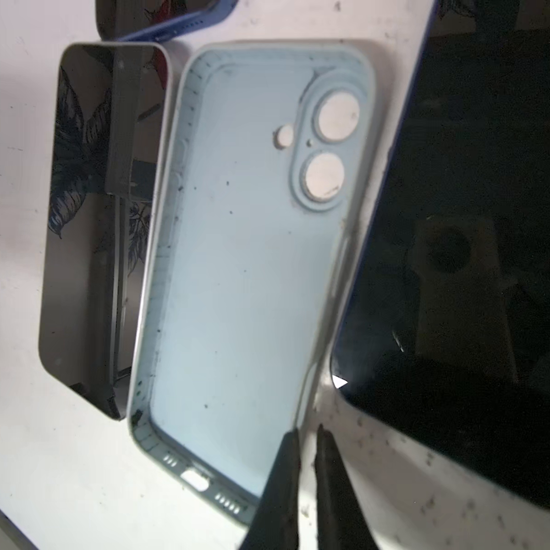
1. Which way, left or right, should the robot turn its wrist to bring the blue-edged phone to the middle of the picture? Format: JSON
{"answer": "right"}
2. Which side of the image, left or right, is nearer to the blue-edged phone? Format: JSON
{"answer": "right"}
